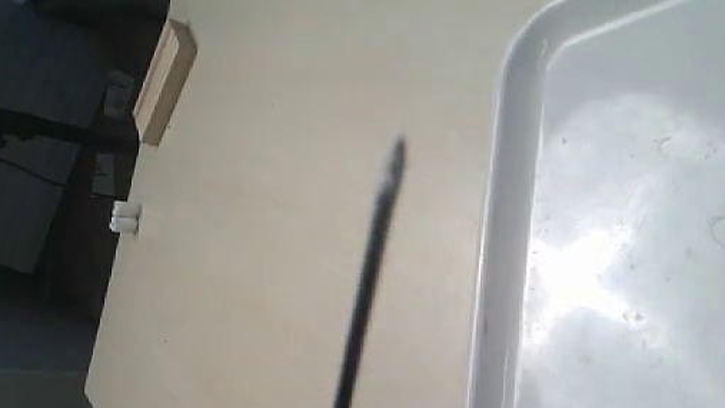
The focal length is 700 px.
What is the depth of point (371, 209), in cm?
38.2
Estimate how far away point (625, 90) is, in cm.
25.5
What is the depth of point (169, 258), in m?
0.644
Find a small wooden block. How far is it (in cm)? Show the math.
Pixel: (175, 53)
Opposite edges: (142, 142), (185, 25)
Span in pixels = √((185 − 142)² + (142 − 25)²) = 125 px
Physical span ≈ 11.8 cm
Depth = focal length × physical span ÷ span in pixels = 700 × 11.8 ÷ 125 = 66.1 cm
